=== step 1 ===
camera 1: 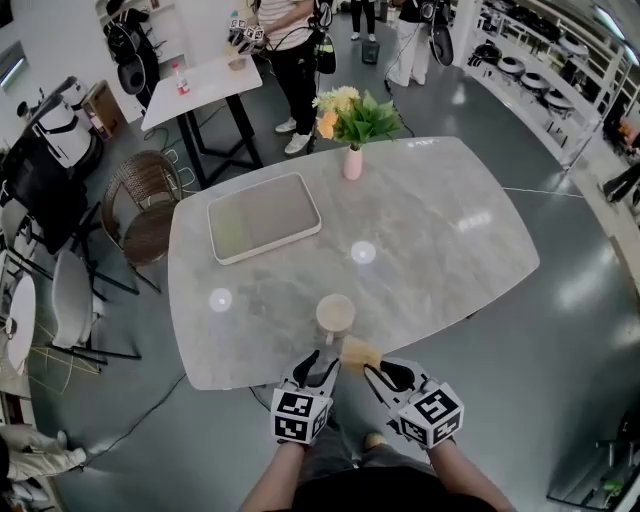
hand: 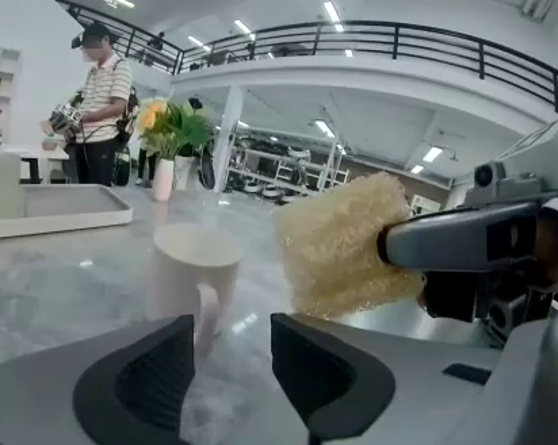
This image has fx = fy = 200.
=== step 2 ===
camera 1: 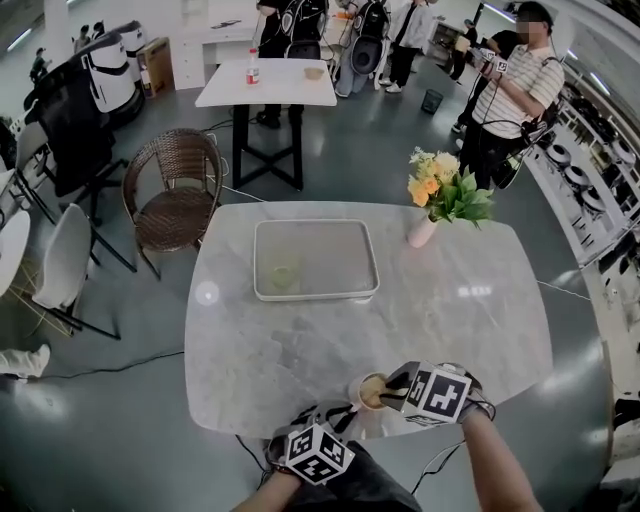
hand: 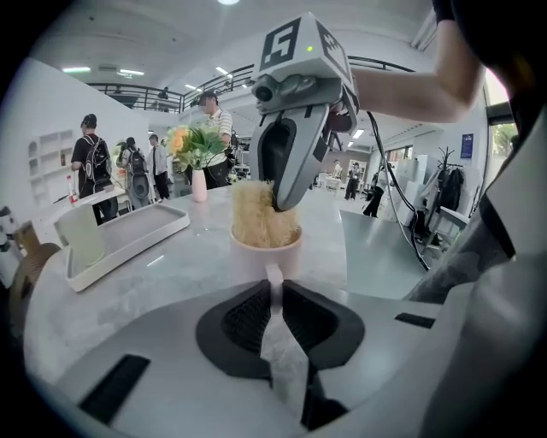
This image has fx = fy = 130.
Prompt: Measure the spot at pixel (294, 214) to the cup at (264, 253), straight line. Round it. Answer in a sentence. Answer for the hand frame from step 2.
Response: A straight line from the spot at pixel (294, 214) to the cup at (264, 253) would be 0.05 metres long.

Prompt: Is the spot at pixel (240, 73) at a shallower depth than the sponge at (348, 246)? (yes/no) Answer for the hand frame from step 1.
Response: No

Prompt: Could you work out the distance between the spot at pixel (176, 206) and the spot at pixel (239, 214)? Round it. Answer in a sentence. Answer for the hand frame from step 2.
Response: In the real scene, the spot at pixel (176, 206) and the spot at pixel (239, 214) are separated by 0.47 metres, point to point.

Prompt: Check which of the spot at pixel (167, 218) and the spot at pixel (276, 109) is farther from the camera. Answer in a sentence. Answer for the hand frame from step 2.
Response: Checking the spot at pixel (167, 218) against the spot at pixel (276, 109), the farther from the camera turns out to be the spot at pixel (167, 218).

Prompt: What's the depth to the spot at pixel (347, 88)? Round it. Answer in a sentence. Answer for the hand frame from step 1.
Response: The spot at pixel (347, 88) appears at a camera distance of 2.78 metres.

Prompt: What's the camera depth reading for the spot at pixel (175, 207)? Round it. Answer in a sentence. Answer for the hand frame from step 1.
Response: The camera depth at the spot at pixel (175, 207) is 0.53 metres.

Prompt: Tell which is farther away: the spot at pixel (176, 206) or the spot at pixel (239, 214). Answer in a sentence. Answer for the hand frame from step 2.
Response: Of the spot at pixel (176, 206) and the spot at pixel (239, 214), the one sitting further away is the spot at pixel (176, 206).

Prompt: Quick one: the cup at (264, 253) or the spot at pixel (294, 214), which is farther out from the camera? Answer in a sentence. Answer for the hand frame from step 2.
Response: Ranking the spot at pixel (294, 214) and the cup at (264, 253) by depth, the farther comes out as the spot at pixel (294, 214).

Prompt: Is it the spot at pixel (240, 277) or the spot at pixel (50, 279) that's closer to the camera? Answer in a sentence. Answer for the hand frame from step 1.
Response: Between the spot at pixel (50, 279) and the spot at pixel (240, 277), the nearer to the camera turns out to be the spot at pixel (50, 279).

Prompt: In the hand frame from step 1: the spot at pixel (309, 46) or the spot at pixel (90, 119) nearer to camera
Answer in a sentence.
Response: Between the spot at pixel (90, 119) and the spot at pixel (309, 46), the nearer to the camera turns out to be the spot at pixel (90, 119).

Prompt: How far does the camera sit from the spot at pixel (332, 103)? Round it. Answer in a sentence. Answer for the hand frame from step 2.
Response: From the lens, the spot at pixel (332, 103) is about 0.08 metres away.

